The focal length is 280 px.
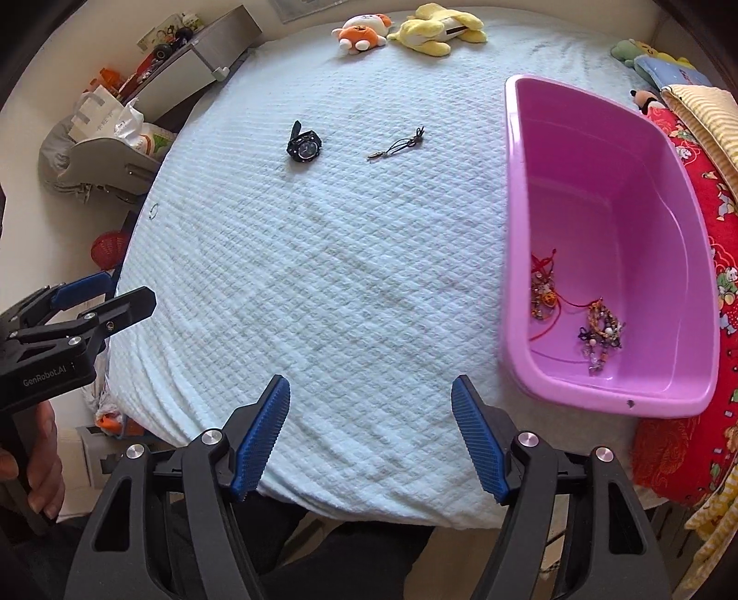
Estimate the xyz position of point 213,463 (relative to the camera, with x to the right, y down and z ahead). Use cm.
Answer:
(-4.6, 4.3, 6.5)

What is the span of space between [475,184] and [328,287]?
0.927ft

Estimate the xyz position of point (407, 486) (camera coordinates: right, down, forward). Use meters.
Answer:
(0.049, 0.227, 0.325)

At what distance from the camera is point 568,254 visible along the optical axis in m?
0.334

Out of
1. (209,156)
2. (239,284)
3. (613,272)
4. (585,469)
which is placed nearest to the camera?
(585,469)

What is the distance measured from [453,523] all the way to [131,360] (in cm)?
77.4

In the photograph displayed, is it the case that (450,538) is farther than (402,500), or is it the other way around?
(450,538)

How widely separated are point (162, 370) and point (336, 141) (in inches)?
23.71

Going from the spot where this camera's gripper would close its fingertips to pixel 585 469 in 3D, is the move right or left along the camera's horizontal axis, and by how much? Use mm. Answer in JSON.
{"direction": "right", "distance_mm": 67}

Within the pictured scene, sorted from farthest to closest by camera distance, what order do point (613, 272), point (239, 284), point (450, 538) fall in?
1. point (450, 538)
2. point (239, 284)
3. point (613, 272)

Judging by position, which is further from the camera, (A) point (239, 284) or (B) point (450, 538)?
(B) point (450, 538)

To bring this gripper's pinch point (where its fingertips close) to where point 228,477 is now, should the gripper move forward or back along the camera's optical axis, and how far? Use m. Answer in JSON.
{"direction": "back", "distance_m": 0.067}

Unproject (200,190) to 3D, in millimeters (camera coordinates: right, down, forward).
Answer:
(-426, -313, 567)

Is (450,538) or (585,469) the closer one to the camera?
(585,469)

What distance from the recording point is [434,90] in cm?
45.2

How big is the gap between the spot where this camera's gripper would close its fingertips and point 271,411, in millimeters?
50

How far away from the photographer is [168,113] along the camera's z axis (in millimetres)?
722

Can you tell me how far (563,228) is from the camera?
342 mm

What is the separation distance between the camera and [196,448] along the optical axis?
2.60 inches

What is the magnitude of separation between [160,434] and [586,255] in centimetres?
87.4

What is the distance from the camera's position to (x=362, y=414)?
0.368 meters

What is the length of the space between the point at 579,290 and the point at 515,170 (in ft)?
0.766

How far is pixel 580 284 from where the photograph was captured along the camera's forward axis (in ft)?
1.057

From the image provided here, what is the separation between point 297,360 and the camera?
406 mm

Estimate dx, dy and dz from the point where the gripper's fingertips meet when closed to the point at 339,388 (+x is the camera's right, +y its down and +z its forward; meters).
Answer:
(-0.045, 0.065, 0.255)

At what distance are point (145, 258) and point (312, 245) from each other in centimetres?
54.9

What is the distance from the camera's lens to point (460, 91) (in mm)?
437
